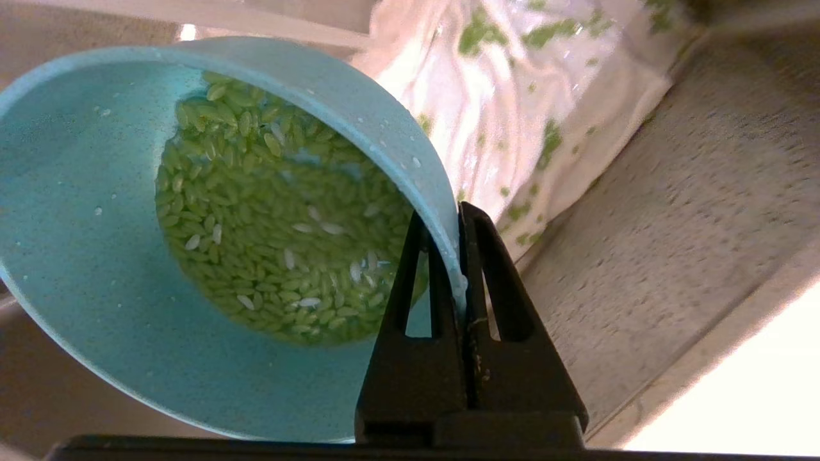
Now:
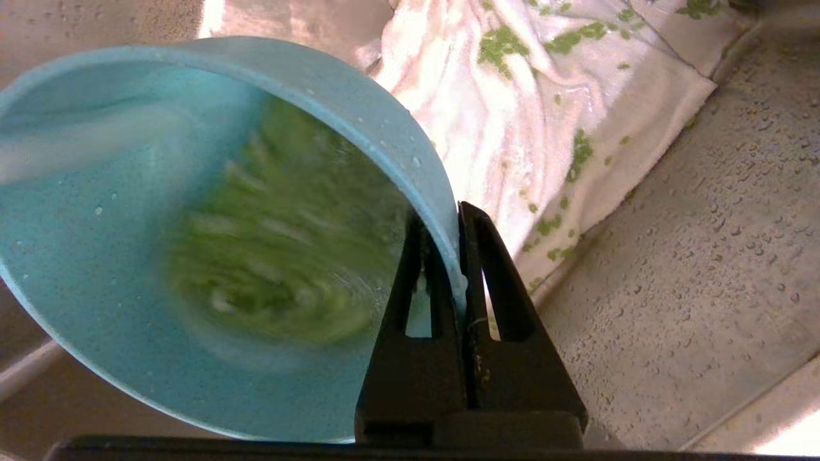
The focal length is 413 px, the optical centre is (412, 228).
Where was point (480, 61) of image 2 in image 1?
[462, 49]
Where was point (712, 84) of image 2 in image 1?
[669, 82]
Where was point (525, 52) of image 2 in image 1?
[503, 42]
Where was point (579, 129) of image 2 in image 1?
[550, 119]
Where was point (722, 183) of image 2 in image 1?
[675, 165]
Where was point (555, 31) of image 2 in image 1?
[531, 24]
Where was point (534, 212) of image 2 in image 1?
[505, 197]
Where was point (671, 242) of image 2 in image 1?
[630, 220]
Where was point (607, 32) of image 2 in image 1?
[579, 29]
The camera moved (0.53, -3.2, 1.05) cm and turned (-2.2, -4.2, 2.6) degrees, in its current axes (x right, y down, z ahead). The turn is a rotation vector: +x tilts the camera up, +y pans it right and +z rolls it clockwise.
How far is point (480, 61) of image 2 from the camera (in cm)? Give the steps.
Match in image 1: (462, 49)
Lens distortion: small
Without the rotation = (462, 49) rotated by (2.2, 4.2, -2.6) degrees = (485, 25)
Parallax in y = 25 - 61 = -36 px
Pixels from centre = 25 - 228 = -203 px
Depth = (focal length * move down - pixels from centre * move ahead) / parallax = (413 * (-3.2) - (-203) * 1.05) / (-36) = (-1321.6 - (-213.15)) / (-36) = -1108.45 / (-36) = 30.8 cm
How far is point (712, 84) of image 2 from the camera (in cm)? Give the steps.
Match in image 1: (669, 82)
Lens distortion: small
Without the rotation = (669, 82) rotated by (2.2, 4.2, -2.6) degrees = (710, 43)
Parallax in y = 43 - 84 = -41 px
Pixels from centre = 43 - 228 = -185 px
Depth = (focal length * move down - pixels from centre * move ahead) / parallax = (413 * (-3.2) - (-185) * 1.05) / (-41) = (-1321.6 - (-194.25)) / (-41) = -1127.35 / (-41) = 27.5 cm
